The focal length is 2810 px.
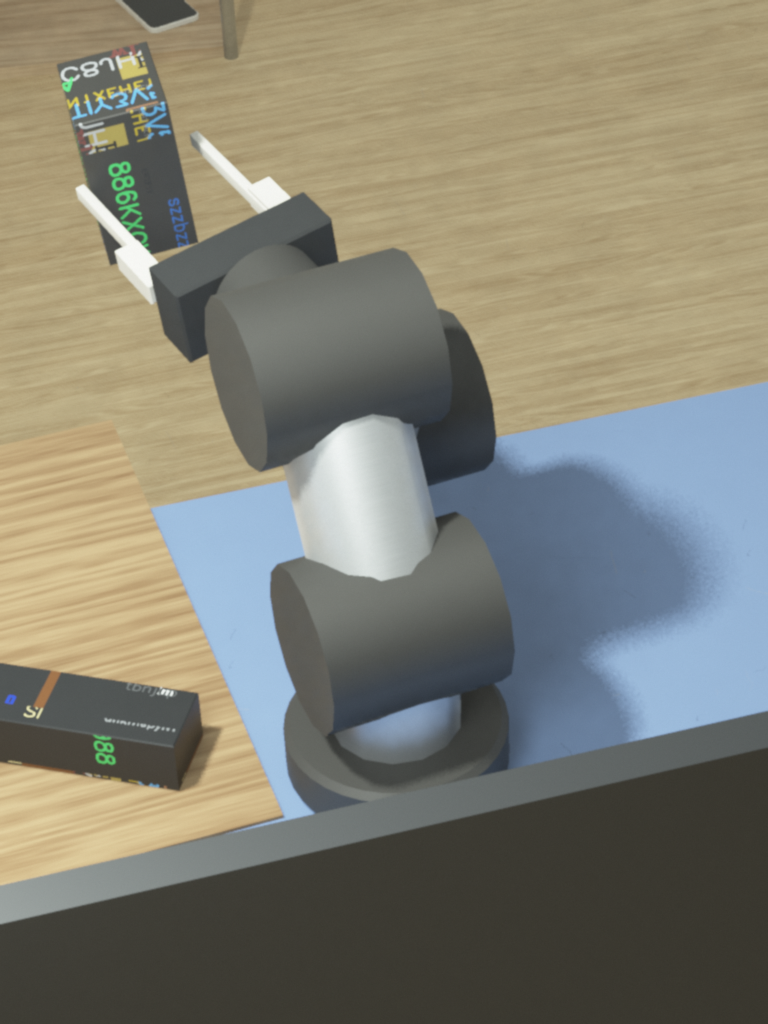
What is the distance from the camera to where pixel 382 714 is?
1.570 m

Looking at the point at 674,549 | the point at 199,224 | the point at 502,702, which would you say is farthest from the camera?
the point at 199,224

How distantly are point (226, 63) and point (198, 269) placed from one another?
5.876 feet

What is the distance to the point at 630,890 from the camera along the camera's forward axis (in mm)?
1164

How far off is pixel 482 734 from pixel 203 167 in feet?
5.859

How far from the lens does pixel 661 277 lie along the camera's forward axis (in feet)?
10.166

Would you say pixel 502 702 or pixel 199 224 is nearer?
pixel 502 702

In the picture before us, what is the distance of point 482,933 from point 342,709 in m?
0.404

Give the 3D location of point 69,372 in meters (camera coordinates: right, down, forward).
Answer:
(-0.337, -0.149, 3.008)

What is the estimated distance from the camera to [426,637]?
5.082 feet

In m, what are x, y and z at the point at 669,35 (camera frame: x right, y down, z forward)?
(0.356, -0.594, 3.501)

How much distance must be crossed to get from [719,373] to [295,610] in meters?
1.463

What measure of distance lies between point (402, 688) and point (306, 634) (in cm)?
6.1

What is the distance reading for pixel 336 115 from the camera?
338.7 cm

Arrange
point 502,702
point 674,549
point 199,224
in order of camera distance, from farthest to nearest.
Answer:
1. point 199,224
2. point 674,549
3. point 502,702

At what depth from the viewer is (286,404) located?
1.514 m

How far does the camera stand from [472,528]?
1.579m

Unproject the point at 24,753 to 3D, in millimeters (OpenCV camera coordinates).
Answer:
(-213, 143, 1661)

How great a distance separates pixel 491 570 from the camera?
1.563m

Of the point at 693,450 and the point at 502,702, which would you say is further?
the point at 693,450

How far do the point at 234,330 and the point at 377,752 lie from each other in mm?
264

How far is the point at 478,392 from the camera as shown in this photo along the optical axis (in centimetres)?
164.6
